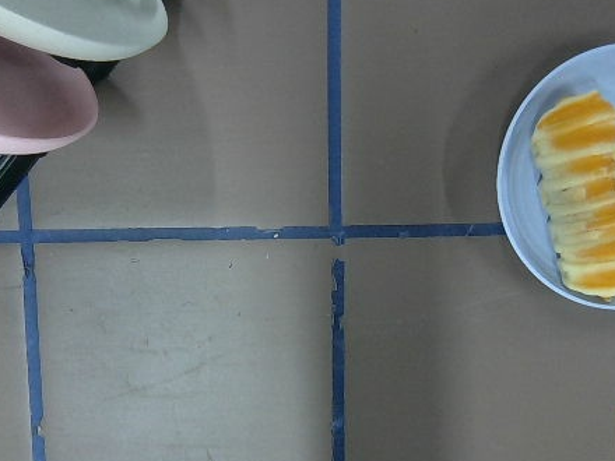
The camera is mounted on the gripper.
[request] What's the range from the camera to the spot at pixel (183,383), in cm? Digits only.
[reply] 51.2
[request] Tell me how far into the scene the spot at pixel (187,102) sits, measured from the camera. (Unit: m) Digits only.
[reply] 0.496
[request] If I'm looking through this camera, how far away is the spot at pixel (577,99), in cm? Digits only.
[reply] 47.8
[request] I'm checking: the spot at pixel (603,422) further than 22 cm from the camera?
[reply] yes
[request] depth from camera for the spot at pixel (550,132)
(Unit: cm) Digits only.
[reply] 48.0
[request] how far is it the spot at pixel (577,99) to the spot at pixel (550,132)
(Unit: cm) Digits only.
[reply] 3.0
